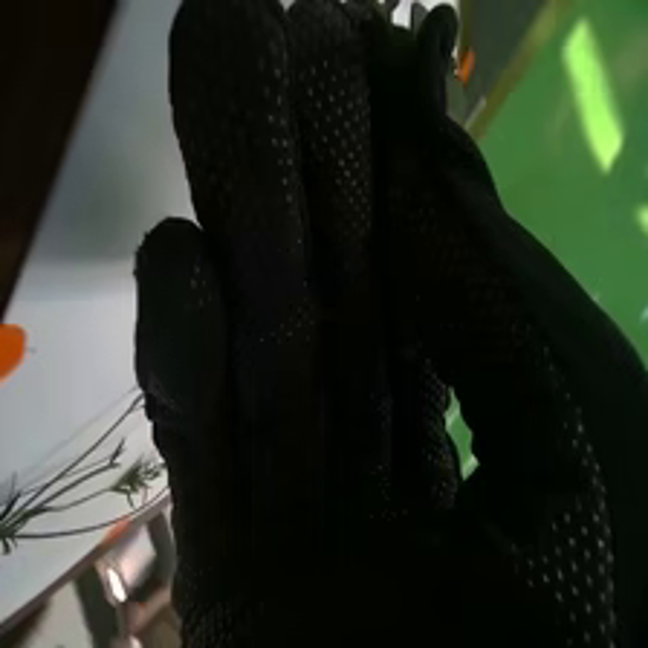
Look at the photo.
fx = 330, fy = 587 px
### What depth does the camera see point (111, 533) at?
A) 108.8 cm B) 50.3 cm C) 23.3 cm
C) 23.3 cm

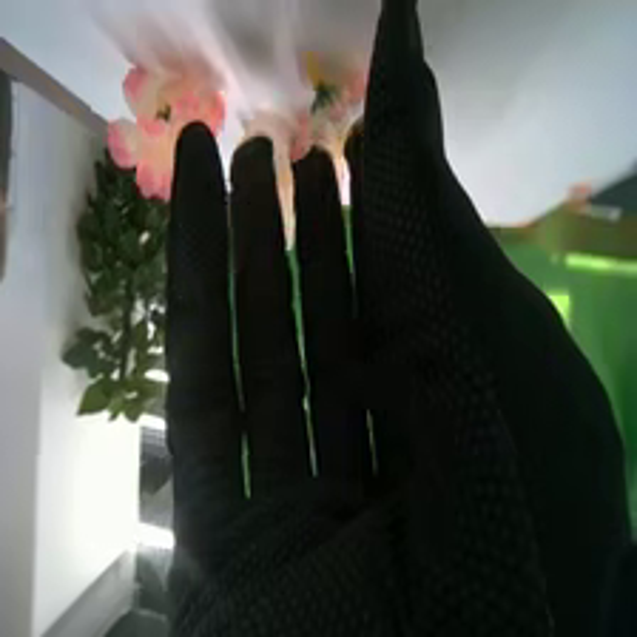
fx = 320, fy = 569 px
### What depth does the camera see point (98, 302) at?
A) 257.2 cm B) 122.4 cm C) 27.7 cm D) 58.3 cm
A) 257.2 cm

